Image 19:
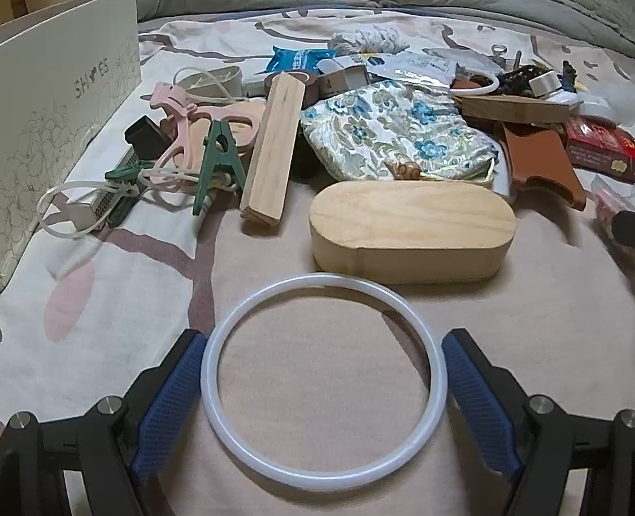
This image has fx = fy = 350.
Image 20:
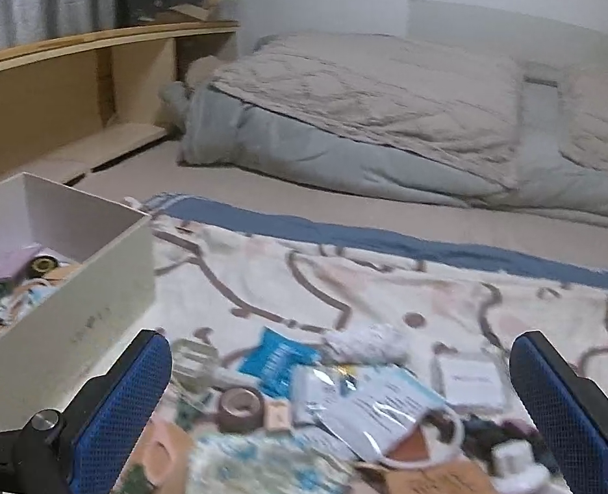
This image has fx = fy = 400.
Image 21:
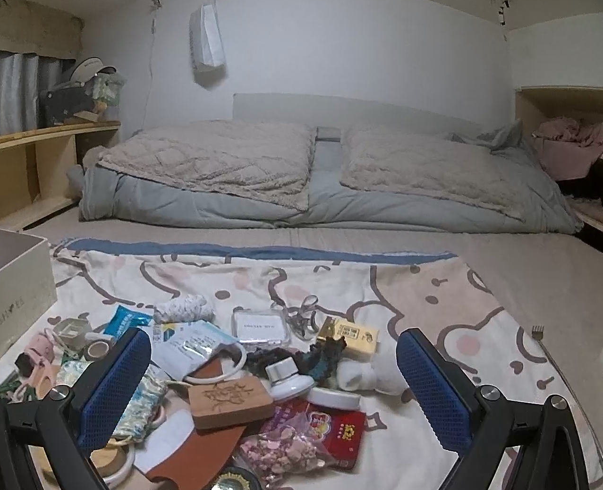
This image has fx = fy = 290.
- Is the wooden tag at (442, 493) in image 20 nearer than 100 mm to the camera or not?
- no
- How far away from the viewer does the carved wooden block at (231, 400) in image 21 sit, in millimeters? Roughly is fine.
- The depth is 230 mm.
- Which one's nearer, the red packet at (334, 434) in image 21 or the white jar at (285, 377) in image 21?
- The red packet.
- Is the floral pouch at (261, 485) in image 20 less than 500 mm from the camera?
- yes
